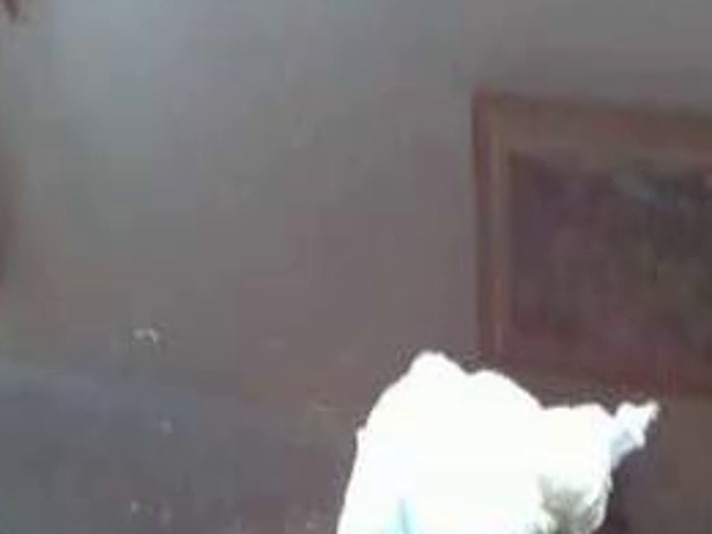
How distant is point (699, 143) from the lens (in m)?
0.396

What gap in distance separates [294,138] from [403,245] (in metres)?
0.092

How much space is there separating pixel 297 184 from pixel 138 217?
71 mm

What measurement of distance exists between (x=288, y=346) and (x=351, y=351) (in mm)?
24

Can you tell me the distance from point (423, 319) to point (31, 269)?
17.0 cm

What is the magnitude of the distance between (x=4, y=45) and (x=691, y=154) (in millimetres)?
391

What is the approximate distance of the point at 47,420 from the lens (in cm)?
32.4

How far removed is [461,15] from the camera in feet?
1.660

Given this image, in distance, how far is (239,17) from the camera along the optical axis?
21.05 inches

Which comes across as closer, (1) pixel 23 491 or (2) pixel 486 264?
(1) pixel 23 491

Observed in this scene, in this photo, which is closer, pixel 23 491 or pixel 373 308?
pixel 23 491

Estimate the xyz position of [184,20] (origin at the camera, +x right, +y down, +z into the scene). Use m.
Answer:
(-0.100, -0.110, 0.539)

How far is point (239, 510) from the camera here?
0.937ft

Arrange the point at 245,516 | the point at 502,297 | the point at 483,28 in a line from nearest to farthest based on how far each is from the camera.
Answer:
the point at 245,516, the point at 502,297, the point at 483,28

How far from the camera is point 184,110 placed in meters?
0.466

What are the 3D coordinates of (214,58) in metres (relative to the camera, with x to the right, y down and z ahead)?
(-0.076, -0.087, 0.502)

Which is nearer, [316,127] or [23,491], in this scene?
[23,491]

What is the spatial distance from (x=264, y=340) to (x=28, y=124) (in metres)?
0.202

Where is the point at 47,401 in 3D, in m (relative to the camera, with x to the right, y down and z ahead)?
(-0.111, 0.036, 0.331)

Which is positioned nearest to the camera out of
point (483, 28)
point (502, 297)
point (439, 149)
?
point (502, 297)

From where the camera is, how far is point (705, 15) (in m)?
0.477

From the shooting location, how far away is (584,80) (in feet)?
1.459

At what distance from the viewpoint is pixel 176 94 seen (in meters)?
0.477
